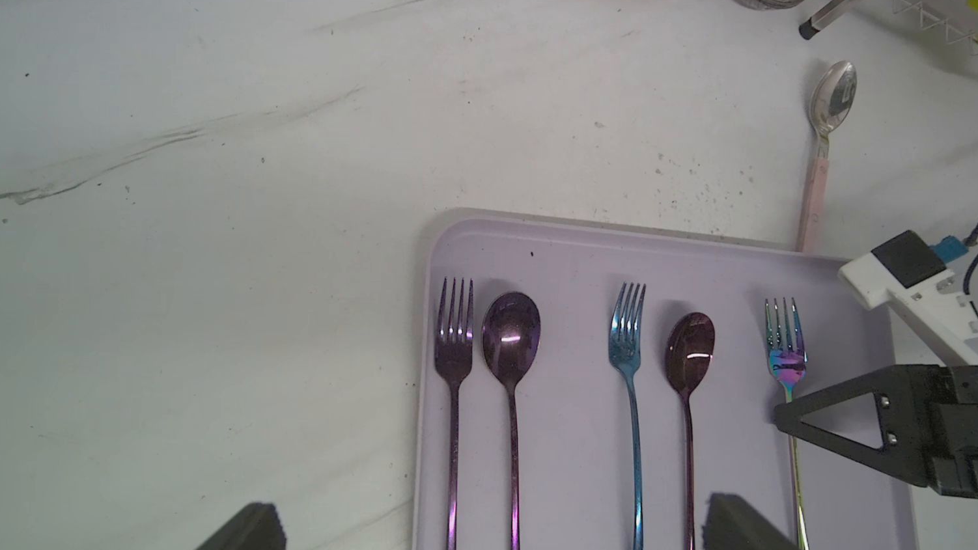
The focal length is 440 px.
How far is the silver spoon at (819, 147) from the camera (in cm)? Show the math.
Real size ≈ 15.0 cm
Opposite edges: (801, 217), (842, 61)
Apparent size = √((842 - 801)² + (217 - 61)²) = 161 px
Depth = focal length · real size / apparent size = 440 · 15.0 / 161 = 41.0 cm
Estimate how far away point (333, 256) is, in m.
0.269
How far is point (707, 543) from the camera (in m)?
0.092
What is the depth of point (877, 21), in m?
0.467
